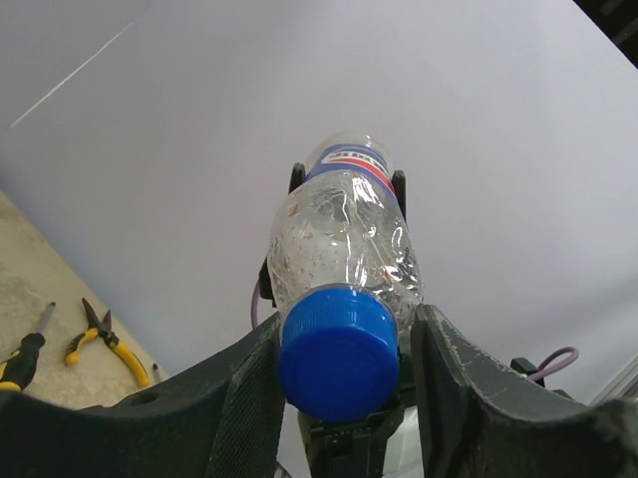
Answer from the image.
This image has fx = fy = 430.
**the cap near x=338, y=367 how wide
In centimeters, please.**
Approximately 3 centimeters.

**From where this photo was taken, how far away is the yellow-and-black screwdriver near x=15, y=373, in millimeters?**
Approximately 404 millimeters.

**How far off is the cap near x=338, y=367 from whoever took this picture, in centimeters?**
Approximately 11 centimeters.

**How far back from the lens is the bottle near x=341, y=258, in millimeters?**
Approximately 143 millimeters.

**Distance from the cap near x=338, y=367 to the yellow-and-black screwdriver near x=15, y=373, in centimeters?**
Approximately 46 centimeters.

